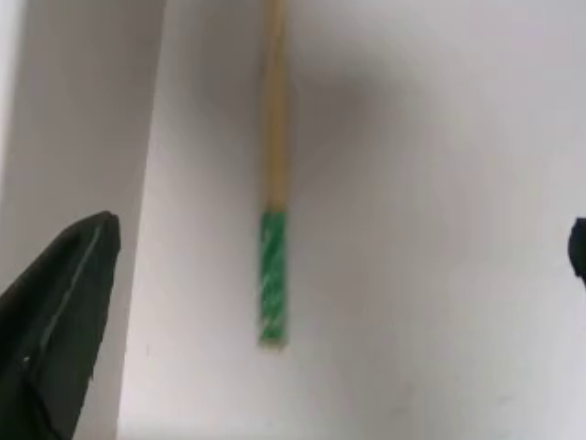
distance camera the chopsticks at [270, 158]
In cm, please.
~34.9 centimetres

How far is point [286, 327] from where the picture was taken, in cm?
~34.0 centimetres

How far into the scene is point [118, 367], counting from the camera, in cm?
~31.8 centimetres

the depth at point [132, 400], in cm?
~33.0 centimetres

